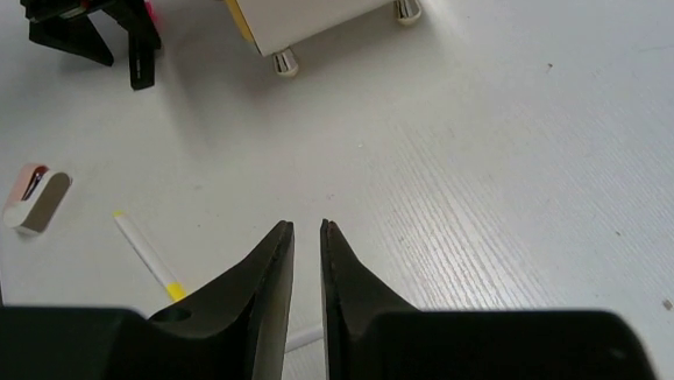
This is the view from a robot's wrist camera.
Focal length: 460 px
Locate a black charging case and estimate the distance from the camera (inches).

Not visible.

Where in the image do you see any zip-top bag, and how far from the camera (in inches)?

No zip-top bag in view.

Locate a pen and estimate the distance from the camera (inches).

(x=149, y=255), 15.6 in

